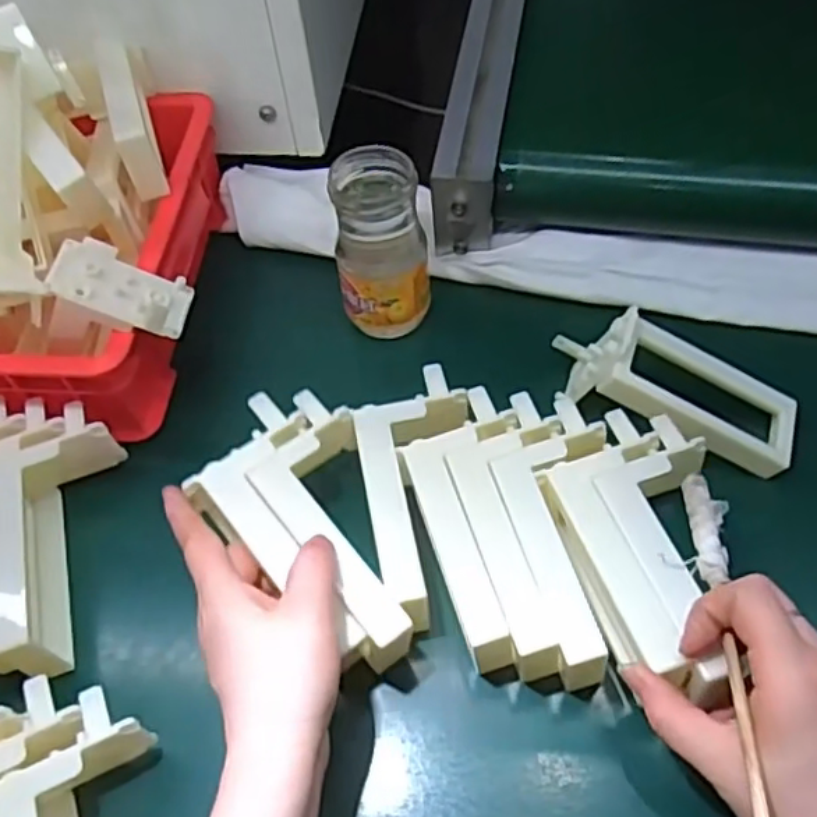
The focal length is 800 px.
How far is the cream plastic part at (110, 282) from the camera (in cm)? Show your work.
Endpoints: (54, 258), (187, 318)
Actual span ≈ 8.6 cm
Span in the image = sqrt((187 - 54)^2 + (318 - 258)^2) = 146 px
Distance from the camera = focal length * actual span / span in the image = 800 * 8.6 / 146 = 47.1 cm
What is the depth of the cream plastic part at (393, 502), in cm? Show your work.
Endpoints: (438, 365), (396, 600)
Actual span ≈ 13.8 cm
Span in the image = sqrt((438 - 396)^2 + (600 - 365)^2) = 239 px
Distance from the camera = focal length * actual span / span in the image = 800 * 13.8 / 239 = 46.2 cm
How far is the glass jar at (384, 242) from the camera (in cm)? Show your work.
Endpoints: (369, 144), (392, 339)
Actual span ≈ 13.1 cm
Span in the image = sqrt((392 - 369)^2 + (339 - 144)^2) = 196 px
Distance from the camera = focal length * actual span / span in the image = 800 * 13.1 / 196 = 53.5 cm
